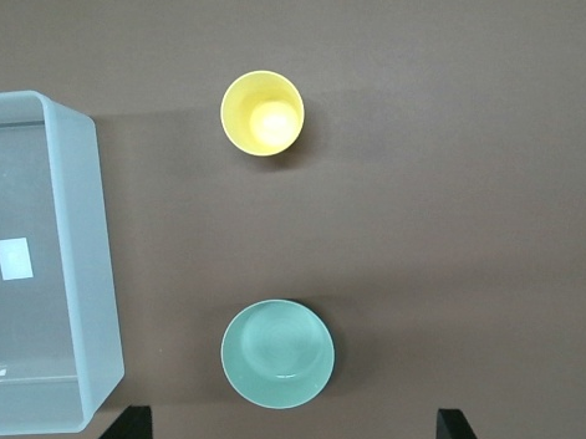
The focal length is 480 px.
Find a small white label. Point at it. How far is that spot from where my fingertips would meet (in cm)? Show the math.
Where the fingertips would meet: at (297, 416), depth ~ 16.4 cm
Small white label: at (13, 250), depth ~ 54.5 cm
Forward = object depth - fingertip depth = 54.5 - 16.4 = 38.1 cm
Right of the fingertips ~ -34.8 cm
Down from the fingertips ~ -4.4 cm
Distance = sqrt(forward**2 + right**2 + down**2) = sqrt(38.1**2 + (-34.8)**2 + (-4.4)**2) = 51.8 cm
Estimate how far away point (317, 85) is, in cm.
51.7
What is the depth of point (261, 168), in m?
0.53
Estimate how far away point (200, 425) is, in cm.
56.9
